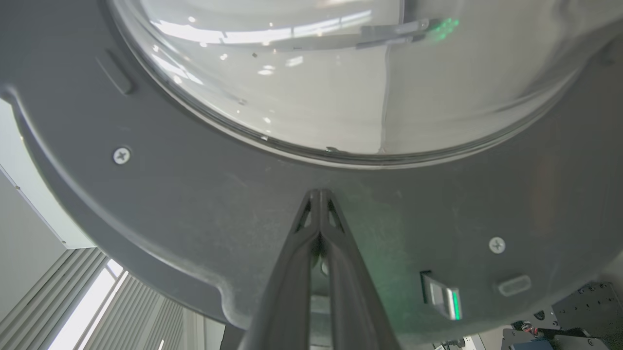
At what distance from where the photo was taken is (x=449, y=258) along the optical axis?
4.42 inches

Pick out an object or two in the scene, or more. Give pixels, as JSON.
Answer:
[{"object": "door latch", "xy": [440, 301]}]
